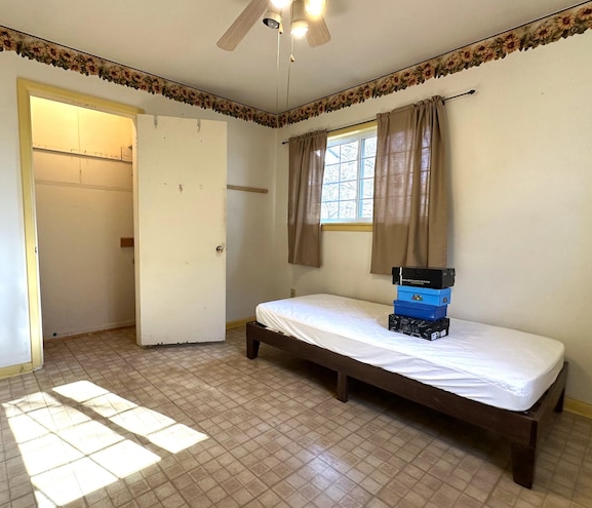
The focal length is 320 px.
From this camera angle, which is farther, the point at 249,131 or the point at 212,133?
the point at 249,131

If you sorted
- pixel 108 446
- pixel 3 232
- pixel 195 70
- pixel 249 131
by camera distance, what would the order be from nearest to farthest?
pixel 108 446 < pixel 3 232 < pixel 195 70 < pixel 249 131

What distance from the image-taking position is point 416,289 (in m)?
2.02

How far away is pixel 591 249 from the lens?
1.93m

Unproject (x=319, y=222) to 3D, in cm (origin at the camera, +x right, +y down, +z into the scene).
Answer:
(26, -35, 352)

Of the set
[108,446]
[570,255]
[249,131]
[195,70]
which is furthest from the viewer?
[249,131]

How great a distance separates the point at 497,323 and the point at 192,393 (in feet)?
7.40

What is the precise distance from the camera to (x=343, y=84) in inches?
124

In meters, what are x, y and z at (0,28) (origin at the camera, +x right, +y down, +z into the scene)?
(-2.10, -1.60, 2.41)

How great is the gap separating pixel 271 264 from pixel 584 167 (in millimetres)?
3167

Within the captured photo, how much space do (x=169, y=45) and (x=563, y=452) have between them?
3.71 metres

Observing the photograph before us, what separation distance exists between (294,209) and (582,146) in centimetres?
254

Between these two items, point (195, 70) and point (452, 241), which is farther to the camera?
point (195, 70)

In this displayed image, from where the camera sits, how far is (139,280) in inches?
120

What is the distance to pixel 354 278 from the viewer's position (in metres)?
3.27

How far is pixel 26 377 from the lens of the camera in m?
2.49

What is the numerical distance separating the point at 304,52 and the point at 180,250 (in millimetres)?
2049

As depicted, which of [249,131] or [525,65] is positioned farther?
[249,131]

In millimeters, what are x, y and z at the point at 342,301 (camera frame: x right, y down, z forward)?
(443, 450, 3015)

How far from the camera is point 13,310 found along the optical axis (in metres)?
2.54

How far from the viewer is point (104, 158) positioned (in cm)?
363

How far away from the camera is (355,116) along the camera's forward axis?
3202 mm

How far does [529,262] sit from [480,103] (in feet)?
4.02
